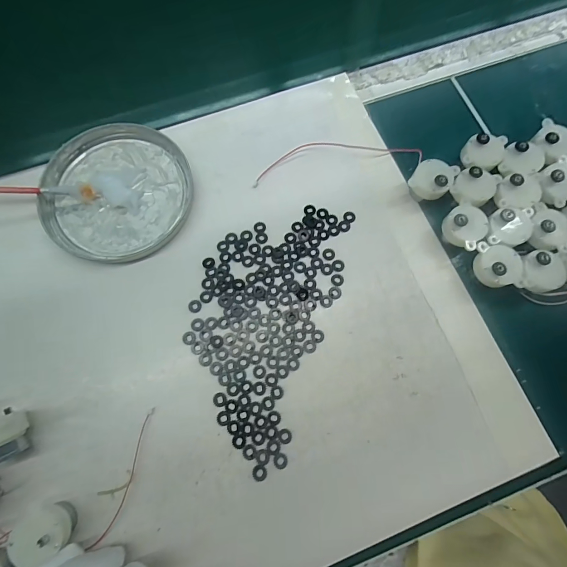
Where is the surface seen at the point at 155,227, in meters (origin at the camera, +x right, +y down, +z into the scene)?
(-0.113, -0.050, 0.289)

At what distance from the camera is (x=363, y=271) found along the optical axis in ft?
0.913

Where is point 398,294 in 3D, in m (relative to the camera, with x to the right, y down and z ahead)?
(0.096, 0.009, 0.274)

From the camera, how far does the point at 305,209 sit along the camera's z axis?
0.293 meters

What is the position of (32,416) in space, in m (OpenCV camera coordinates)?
(-0.184, 0.098, 0.240)

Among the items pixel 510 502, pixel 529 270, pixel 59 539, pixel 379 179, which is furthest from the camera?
pixel 510 502

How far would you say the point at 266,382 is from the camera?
0.834ft

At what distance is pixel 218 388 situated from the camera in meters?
0.251

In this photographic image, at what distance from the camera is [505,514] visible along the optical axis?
317 millimetres

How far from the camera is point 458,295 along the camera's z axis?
273 millimetres

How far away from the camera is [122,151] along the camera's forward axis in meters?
0.309

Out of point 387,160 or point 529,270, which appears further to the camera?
point 387,160

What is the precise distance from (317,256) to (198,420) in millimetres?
161

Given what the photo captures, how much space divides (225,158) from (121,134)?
10.4cm

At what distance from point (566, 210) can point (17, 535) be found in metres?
0.457

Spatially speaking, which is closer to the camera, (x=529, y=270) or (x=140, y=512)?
(x=140, y=512)

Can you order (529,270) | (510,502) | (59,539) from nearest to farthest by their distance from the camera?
(59,539)
(529,270)
(510,502)

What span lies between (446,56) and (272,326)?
332 mm

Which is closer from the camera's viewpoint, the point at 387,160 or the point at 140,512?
the point at 140,512

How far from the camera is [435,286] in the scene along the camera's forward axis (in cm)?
27.5

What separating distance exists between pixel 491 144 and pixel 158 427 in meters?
0.359

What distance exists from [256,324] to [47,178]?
22.9cm

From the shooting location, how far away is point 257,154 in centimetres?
30.6
